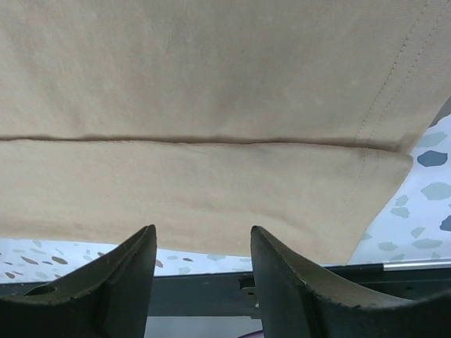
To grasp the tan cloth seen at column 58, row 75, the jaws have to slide left.
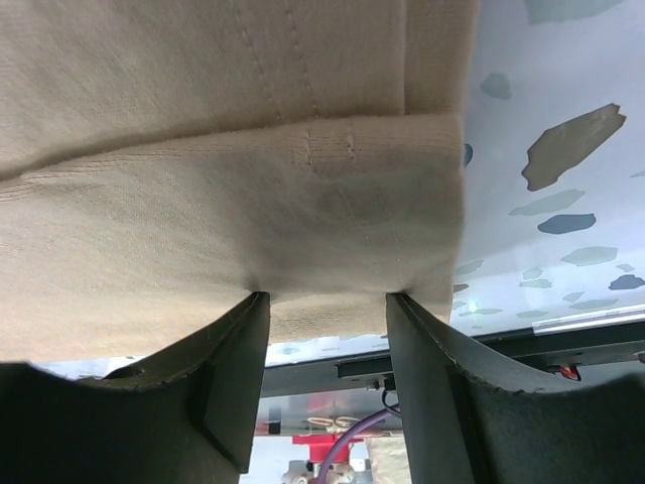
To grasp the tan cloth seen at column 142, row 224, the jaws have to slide left.
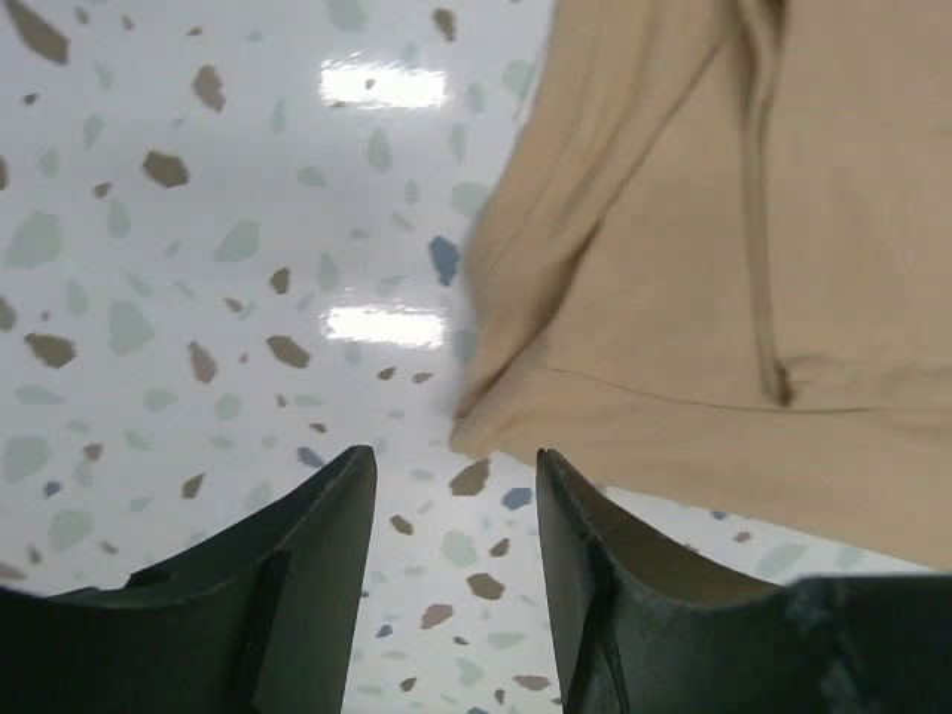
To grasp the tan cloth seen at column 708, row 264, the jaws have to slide right.
